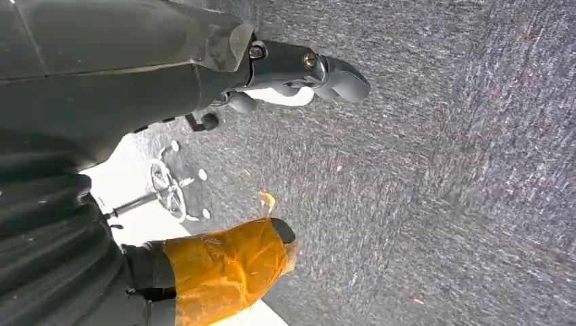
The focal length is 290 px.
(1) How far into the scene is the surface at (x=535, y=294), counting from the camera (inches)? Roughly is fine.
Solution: Maybe 21 in.
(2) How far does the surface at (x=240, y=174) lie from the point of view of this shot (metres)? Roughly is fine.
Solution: About 1.04 m from the camera.
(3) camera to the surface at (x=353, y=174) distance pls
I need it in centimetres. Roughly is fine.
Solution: 73 cm or so.
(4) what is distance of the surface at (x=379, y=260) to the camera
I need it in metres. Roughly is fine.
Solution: 0.75 m, roughly.
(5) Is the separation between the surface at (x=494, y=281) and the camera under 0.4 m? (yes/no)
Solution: No.
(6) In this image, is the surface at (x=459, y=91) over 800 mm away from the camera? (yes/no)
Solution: No.
